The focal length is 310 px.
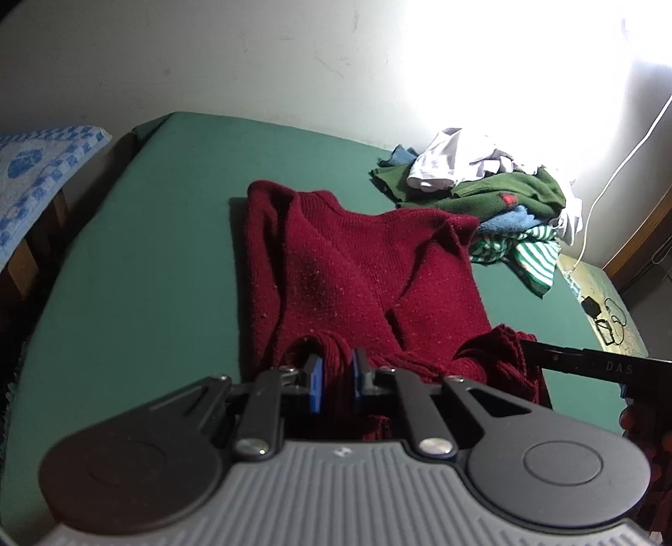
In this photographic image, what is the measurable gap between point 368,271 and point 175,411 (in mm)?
271

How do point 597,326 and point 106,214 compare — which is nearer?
point 106,214

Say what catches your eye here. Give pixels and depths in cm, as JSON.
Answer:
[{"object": "red sweater", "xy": [353, 269], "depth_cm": 27.5}, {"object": "green worktop", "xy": [139, 269], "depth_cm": 23.7}]

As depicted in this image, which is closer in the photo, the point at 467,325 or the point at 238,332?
the point at 238,332

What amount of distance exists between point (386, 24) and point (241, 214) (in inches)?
16.20

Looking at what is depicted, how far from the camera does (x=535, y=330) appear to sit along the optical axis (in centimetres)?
38.1

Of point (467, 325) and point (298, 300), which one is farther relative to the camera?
point (467, 325)

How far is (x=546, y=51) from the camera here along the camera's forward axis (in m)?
0.423

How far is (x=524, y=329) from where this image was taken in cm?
37.2

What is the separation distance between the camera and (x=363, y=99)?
50.8 cm

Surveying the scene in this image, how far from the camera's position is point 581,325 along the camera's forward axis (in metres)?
0.446

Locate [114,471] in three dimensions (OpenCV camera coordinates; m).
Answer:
(-0.049, 0.040, 0.042)

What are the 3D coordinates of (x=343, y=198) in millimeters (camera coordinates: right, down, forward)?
(-5, -109, 416)

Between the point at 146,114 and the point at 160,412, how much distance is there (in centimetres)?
59.2

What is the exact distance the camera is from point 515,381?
0.184m

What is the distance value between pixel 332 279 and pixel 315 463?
0.666ft

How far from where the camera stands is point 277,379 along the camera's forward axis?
0.310 ft

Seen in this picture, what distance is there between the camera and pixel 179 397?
7.5cm
